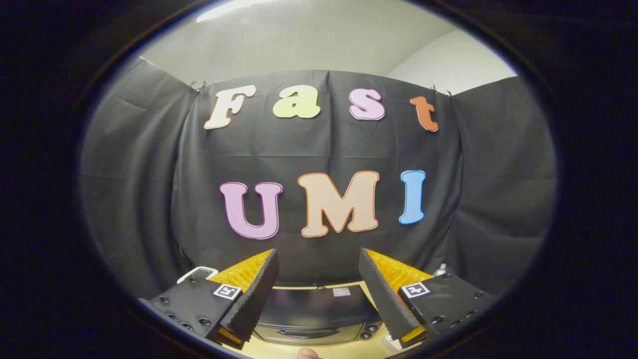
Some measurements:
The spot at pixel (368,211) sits seventy-one centimetres from the camera.
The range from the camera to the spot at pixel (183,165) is sixty-three centimetres.
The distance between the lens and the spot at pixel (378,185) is seventy-two centimetres.
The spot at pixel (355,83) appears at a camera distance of seventy-two centimetres.
